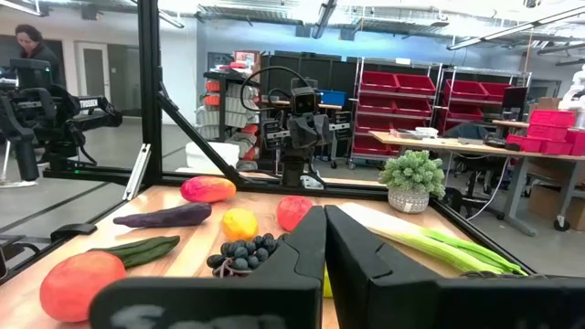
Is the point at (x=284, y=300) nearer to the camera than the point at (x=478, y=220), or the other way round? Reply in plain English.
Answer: Of the point at (x=284, y=300) and the point at (x=478, y=220), the one nearer the lens is the point at (x=284, y=300).
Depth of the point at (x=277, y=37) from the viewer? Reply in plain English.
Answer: Relative to the camera, the point at (x=277, y=37) sits at a depth of 5.41 m.
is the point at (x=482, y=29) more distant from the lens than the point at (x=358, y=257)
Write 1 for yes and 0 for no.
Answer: 1
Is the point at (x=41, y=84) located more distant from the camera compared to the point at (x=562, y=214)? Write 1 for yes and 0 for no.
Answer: 0
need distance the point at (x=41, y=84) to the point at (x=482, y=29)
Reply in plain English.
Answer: The point at (x=482, y=29) lies at a distance from the point at (x=41, y=84) of about 5.82 m.
